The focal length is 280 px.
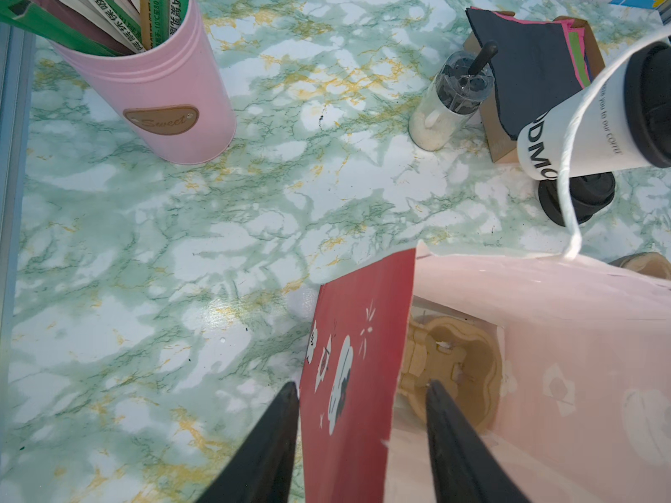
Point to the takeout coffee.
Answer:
(586, 126)

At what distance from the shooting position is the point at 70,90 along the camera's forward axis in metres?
0.342

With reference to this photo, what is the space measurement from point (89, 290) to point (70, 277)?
23 millimetres

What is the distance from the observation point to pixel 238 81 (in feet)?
1.220

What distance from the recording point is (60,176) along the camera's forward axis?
0.328 m

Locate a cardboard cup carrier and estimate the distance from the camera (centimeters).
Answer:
[451, 370], 32.9 centimeters

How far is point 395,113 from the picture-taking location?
39.7cm

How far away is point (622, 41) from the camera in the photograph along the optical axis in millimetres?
497

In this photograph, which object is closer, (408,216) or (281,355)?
(281,355)

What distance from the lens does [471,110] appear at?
1.001 feet

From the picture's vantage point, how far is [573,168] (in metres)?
0.242

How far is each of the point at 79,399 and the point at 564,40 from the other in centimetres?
76.8

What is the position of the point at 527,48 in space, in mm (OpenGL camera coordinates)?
(286, 283, -377)

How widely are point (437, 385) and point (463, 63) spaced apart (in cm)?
32.8

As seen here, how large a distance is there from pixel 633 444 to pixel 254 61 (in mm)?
518

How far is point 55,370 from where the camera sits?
304mm

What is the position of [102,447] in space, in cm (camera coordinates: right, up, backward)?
(-21.7, -17.1, -30.0)

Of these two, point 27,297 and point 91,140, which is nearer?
point 27,297

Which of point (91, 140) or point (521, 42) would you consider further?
point (521, 42)
